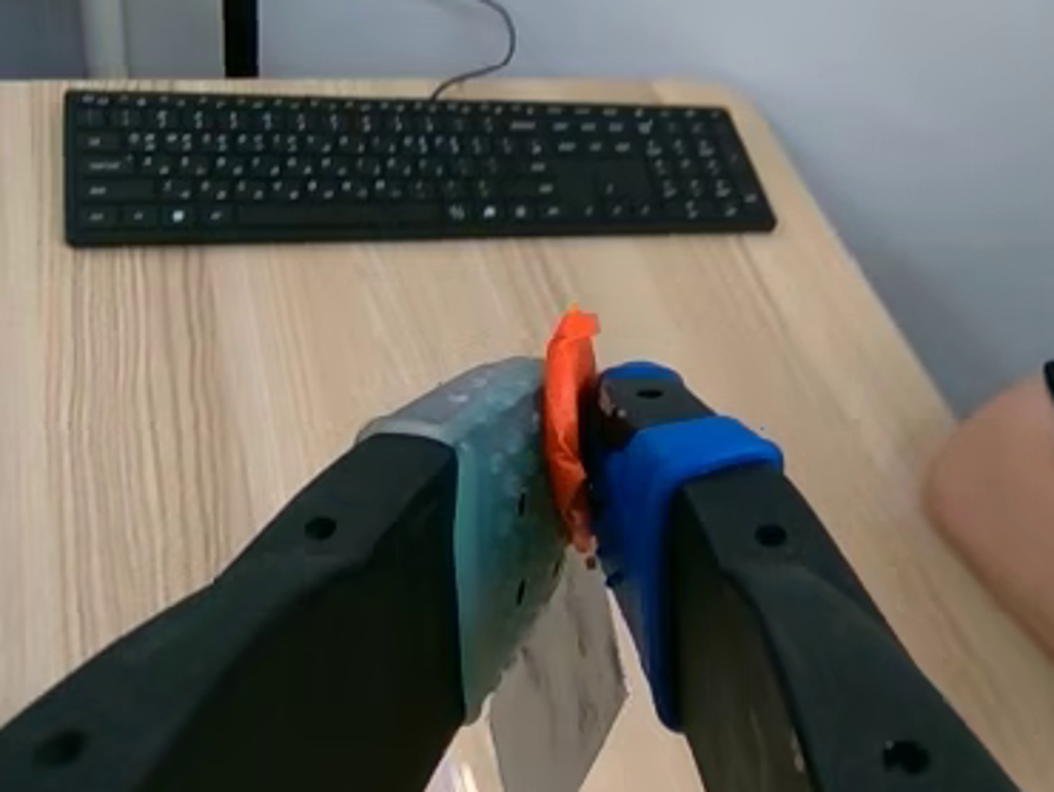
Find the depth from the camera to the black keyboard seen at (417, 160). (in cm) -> 66.6 centimeters
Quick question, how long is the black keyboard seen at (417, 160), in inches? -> 16.2 inches
